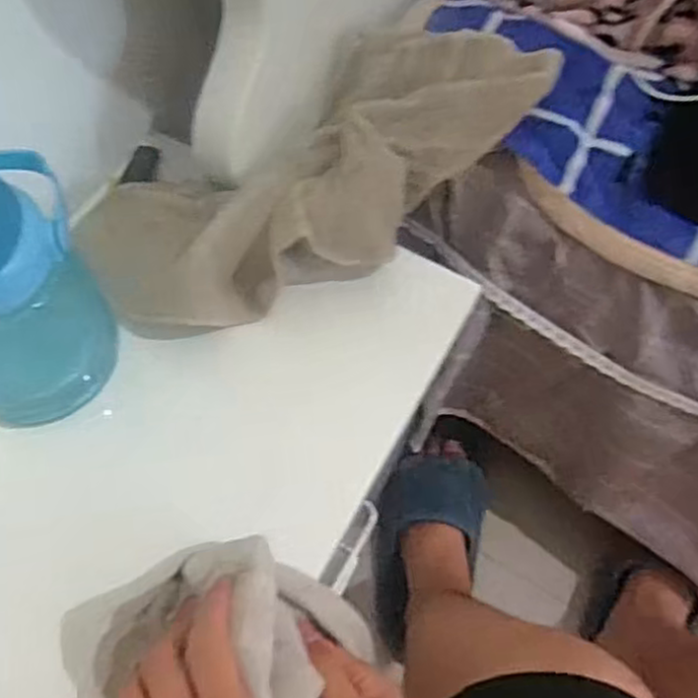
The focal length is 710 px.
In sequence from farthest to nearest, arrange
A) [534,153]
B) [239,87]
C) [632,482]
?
[632,482]
[534,153]
[239,87]

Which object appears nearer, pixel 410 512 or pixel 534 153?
pixel 534 153

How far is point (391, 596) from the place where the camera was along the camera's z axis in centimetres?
93.1

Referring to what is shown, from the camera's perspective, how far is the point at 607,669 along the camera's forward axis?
0.455 metres

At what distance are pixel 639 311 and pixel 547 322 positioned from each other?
83 mm

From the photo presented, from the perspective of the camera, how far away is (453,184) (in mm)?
641

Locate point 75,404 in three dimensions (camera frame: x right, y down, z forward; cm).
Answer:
(-20.8, 4.2, 52.6)

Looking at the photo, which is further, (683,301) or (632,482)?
(632,482)

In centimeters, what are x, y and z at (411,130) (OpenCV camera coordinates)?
(5.0, -18.0, 57.9)

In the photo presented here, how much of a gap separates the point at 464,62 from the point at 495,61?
2.7 centimetres

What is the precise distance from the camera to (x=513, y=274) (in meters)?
0.678

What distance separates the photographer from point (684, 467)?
2.459ft

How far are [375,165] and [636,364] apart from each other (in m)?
0.318

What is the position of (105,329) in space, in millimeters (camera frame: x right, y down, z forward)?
(-188, -15, 534)

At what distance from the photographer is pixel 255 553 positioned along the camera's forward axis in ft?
1.376

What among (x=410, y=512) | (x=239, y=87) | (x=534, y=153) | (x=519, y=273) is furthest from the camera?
(x=410, y=512)

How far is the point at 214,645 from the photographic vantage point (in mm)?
371

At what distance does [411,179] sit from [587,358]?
0.248m

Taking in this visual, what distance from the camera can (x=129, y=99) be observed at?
61.0 cm

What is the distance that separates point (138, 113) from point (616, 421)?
55.5 cm

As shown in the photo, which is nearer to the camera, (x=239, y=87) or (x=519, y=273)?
(x=239, y=87)

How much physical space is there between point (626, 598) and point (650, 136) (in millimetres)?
527

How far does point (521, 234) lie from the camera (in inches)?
25.69
